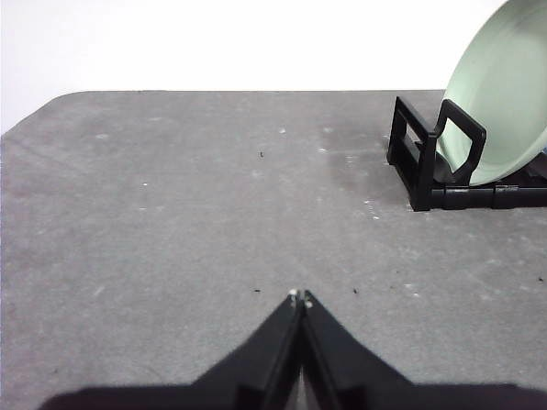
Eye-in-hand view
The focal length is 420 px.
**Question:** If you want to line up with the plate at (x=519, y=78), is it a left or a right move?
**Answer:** Right.

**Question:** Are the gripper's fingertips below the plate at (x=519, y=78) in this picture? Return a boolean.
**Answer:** True.

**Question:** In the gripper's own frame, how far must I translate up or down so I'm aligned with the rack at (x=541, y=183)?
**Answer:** 3.8 centimetres down.

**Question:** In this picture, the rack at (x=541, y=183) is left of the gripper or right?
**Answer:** Right.

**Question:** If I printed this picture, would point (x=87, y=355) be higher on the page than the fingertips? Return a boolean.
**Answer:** False.

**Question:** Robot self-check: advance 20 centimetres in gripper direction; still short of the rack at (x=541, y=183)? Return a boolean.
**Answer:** True

